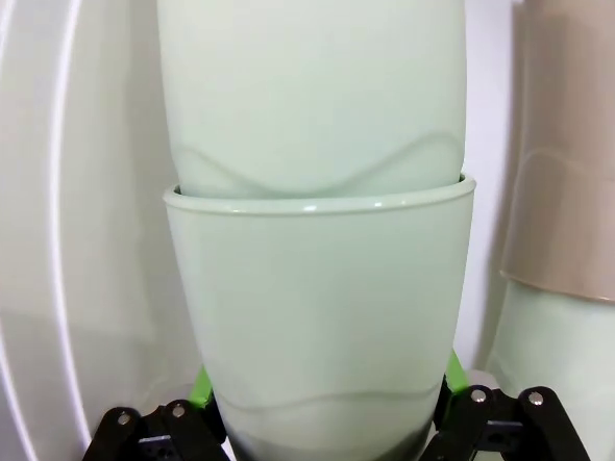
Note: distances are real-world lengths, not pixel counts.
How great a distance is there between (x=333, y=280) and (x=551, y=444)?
70 millimetres

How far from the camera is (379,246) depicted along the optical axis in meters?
0.07

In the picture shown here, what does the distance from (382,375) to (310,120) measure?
56 mm

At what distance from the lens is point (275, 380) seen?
7.9cm

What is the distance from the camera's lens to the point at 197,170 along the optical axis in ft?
0.23

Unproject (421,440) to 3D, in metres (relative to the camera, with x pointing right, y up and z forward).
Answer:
(0.035, -0.064, 0.099)

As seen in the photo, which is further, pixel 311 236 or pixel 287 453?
pixel 287 453

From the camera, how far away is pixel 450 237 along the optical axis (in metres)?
0.07

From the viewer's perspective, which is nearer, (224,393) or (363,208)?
(363,208)

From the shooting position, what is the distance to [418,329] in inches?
3.08

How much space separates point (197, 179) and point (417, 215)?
0.04 m

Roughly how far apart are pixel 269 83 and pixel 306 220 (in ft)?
0.08

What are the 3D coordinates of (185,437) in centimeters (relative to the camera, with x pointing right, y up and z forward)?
(-3.1, -5.3, 8.3)

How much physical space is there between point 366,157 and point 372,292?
0.03 m

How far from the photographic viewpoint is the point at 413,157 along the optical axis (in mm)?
68

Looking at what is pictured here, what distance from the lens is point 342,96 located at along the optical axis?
6.2 cm

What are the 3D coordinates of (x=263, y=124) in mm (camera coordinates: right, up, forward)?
(-8, 19, 64)

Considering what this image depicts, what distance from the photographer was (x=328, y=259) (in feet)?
0.22

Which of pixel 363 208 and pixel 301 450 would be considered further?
pixel 301 450

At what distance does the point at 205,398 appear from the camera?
100 millimetres
